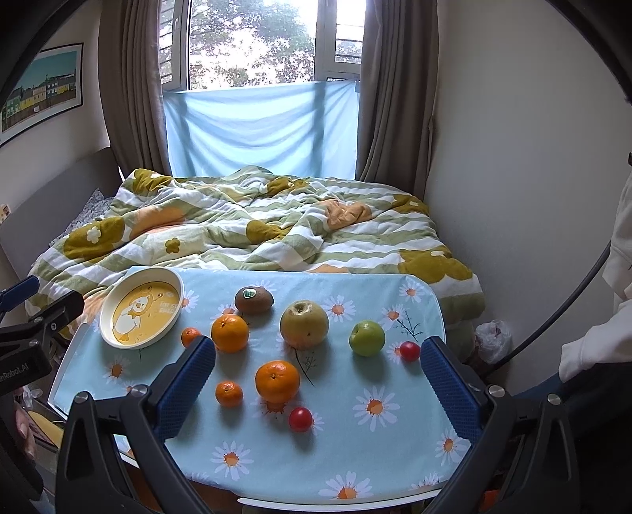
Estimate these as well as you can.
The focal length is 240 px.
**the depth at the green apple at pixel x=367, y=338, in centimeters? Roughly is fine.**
It's roughly 33 cm from the lens.

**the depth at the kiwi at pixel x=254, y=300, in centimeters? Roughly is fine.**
It's roughly 39 cm from the lens.

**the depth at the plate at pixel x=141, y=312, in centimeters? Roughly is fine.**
It's roughly 38 cm from the lens.

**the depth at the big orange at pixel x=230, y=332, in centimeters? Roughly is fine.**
It's roughly 32 cm from the lens.

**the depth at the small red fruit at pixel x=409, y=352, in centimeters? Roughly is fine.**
It's roughly 33 cm from the lens.

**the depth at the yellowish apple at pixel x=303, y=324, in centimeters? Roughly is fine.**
It's roughly 33 cm from the lens.

